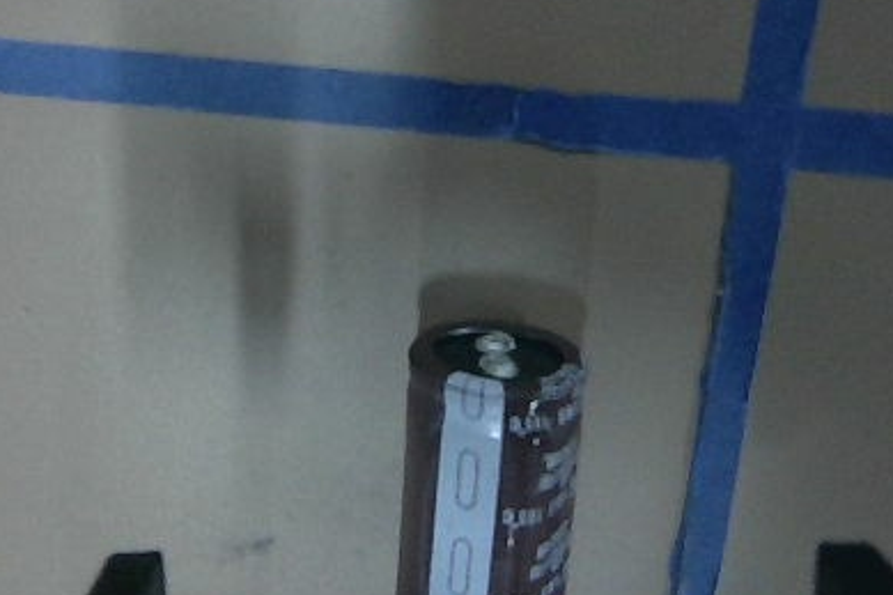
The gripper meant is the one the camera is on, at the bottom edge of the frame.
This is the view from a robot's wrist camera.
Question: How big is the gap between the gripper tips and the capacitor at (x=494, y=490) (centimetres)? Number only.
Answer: 1.3

